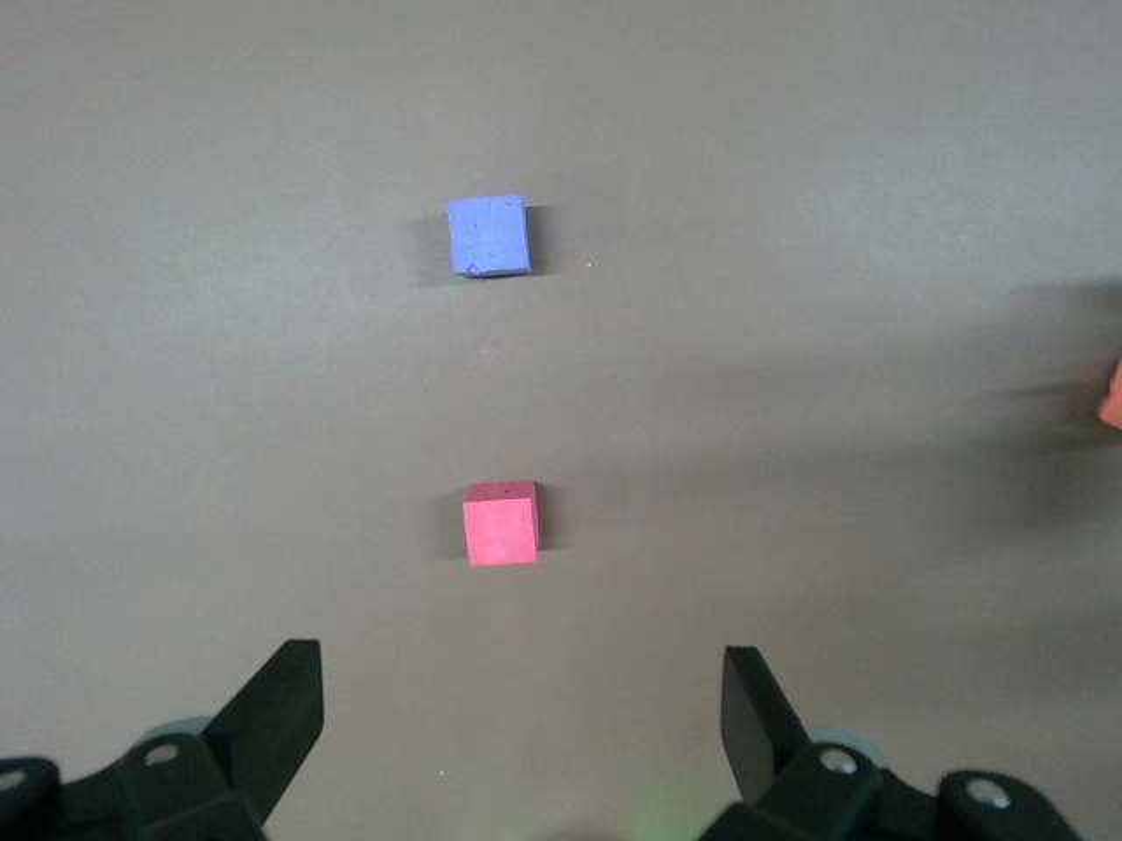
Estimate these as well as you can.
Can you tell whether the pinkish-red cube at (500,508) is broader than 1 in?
Yep.
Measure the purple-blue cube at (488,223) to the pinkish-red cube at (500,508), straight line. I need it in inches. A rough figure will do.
About 9 in.
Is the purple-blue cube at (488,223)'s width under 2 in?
Nope.
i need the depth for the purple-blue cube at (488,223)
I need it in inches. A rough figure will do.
22 in from the camera.
